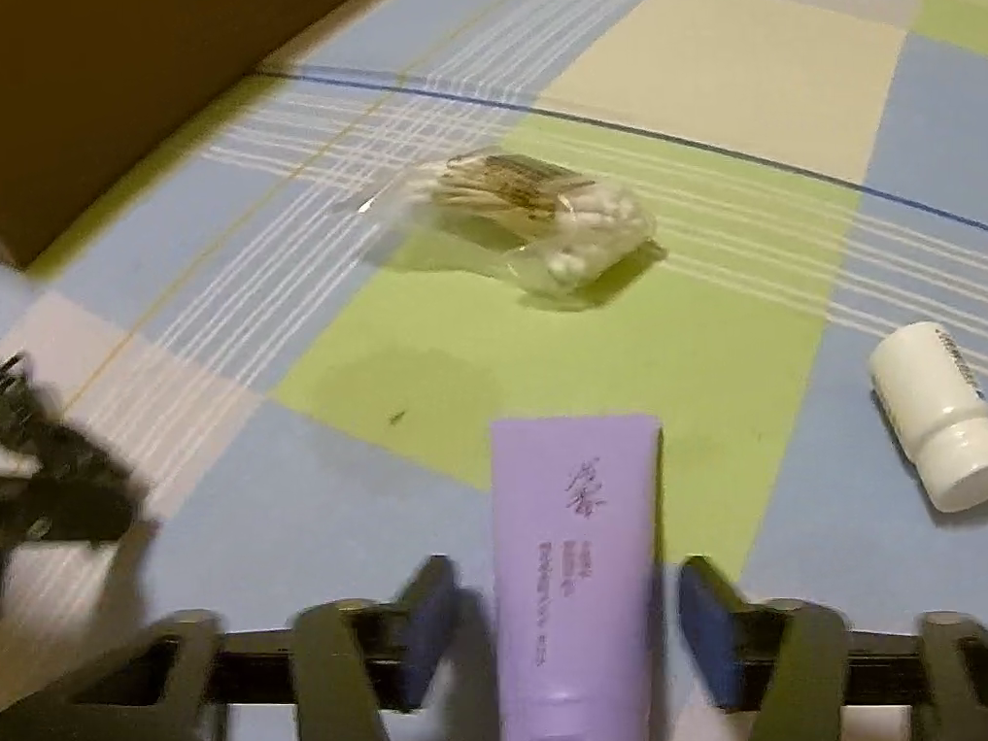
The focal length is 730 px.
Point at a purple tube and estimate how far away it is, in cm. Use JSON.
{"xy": [573, 562], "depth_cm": 13.6}
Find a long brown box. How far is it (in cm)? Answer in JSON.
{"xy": [131, 18], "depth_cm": 26.2}
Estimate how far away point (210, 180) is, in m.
0.29
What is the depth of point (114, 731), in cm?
5.6
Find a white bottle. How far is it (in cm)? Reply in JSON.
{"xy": [942, 407], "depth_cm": 16.6}
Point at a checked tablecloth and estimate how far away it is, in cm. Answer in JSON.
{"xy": [714, 48], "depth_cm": 32.5}
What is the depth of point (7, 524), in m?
0.12
